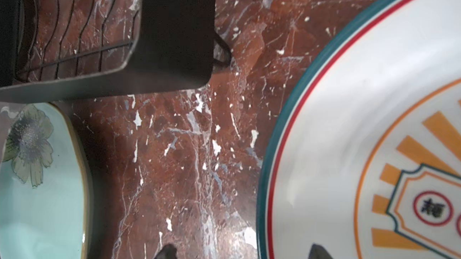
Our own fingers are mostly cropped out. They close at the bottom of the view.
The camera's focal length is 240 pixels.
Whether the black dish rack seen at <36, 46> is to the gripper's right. nope
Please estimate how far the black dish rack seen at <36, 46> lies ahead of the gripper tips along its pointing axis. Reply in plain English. The forward distance from the fingertips along the approach axis to the black dish rack seen at <36, 46> is 250 mm.
